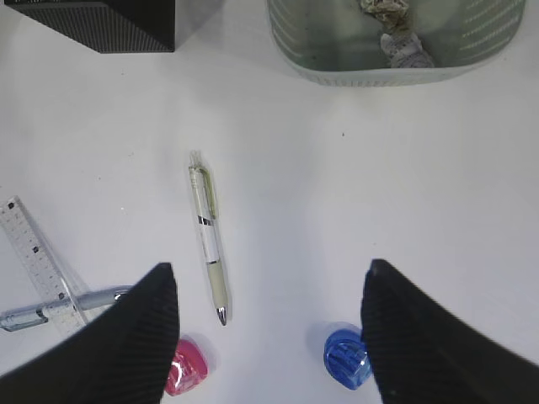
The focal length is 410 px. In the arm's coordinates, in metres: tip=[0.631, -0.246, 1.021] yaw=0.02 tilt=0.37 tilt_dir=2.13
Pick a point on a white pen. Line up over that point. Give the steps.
White pen: at (200, 181)
Going straight down, the gripper lands at: (315, 186)
Error right in the picture ≈ -0.097 m
Error up in the picture ≈ 0.004 m
Picture right, in the arm's axes = (cos(yaw), sin(yaw)) = (cos(0.02), sin(0.02)) = (1.000, 0.020)
Picture up, in the arm's axes = (-sin(yaw), cos(yaw)) = (-0.020, 1.000)
Move = error right · picture right + error up · picture up = -0.097 · (1.000, 0.020) + 0.004 · (-0.020, 1.000) = (-0.097, 0.002) m
Goal = tip + move = (0.631, -0.246) + (-0.097, 0.002) = (0.534, -0.244) m
Distance to move = √((-0.097)² + 0.002²) = 0.097 m
Lined up before moving (within 0.02 m)? 0.097 ≥ 0.02, so no
